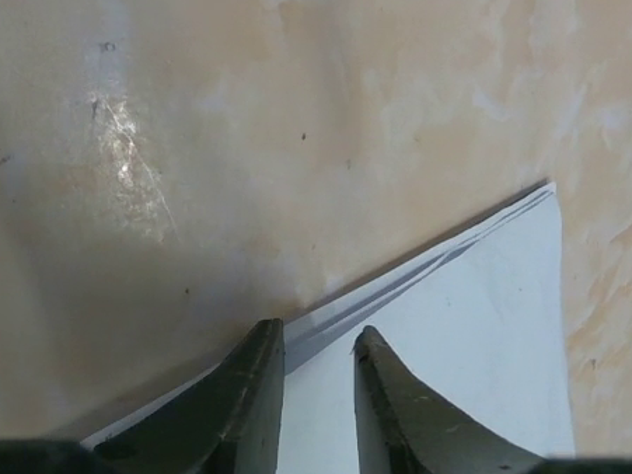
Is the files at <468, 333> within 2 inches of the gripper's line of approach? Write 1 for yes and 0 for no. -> 0
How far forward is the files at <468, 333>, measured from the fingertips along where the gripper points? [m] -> 0.034
